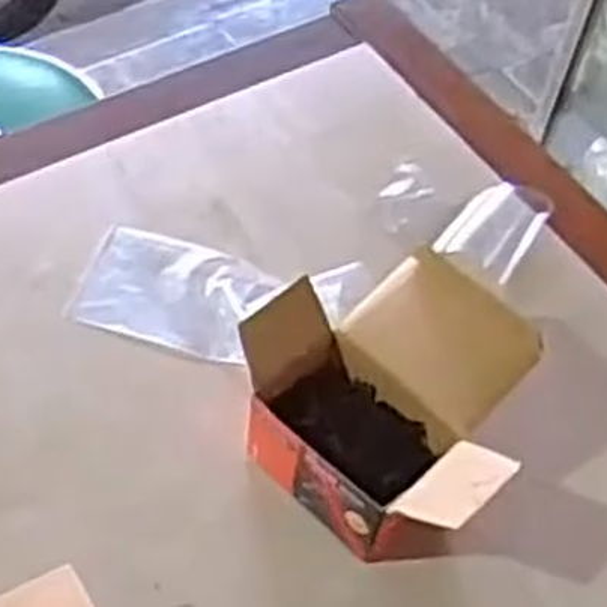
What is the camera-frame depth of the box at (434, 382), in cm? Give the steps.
Edge pixels: (422, 248), (422, 558)
Real span across the view ≈ 21.6 cm
Span in pixels = 558 − 248 = 310 px
Focal length ≈ 1140 px
Distance = focal length × real span / span in pixels = 1140 × 21.6 / 310 = 79.4 cm
